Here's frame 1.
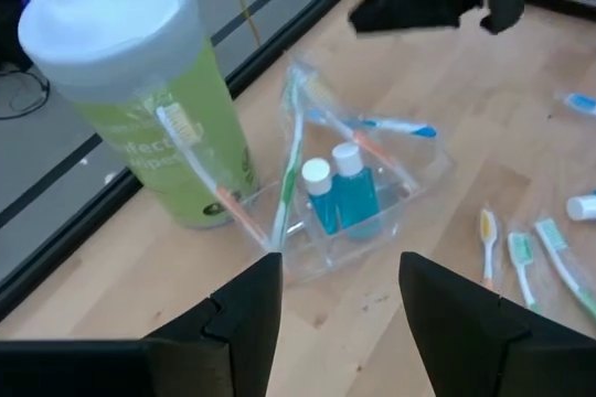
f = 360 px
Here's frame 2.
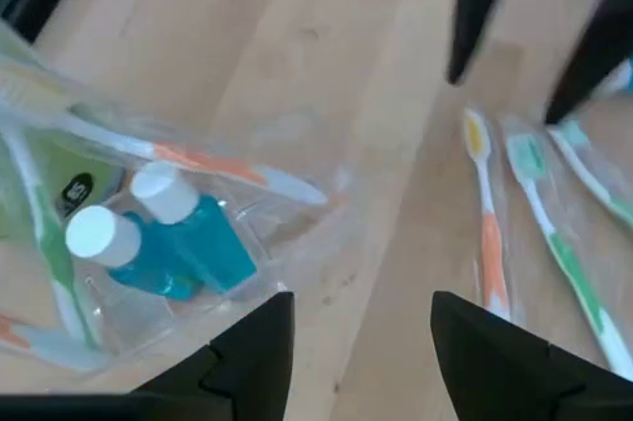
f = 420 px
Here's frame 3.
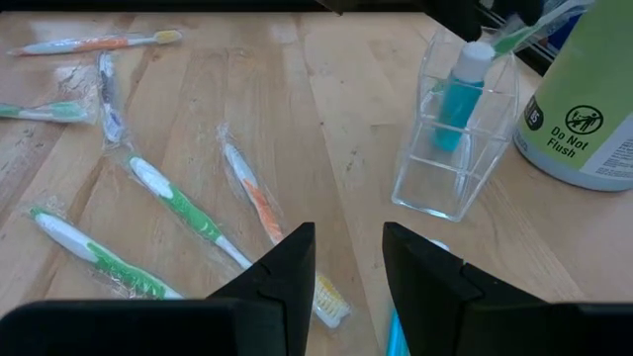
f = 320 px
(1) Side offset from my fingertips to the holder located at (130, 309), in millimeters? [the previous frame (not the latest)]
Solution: left 128
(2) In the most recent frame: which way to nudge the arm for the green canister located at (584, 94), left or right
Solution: right
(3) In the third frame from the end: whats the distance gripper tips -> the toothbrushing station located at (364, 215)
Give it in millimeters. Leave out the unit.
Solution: 207
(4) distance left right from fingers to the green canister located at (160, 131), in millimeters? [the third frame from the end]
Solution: left 109
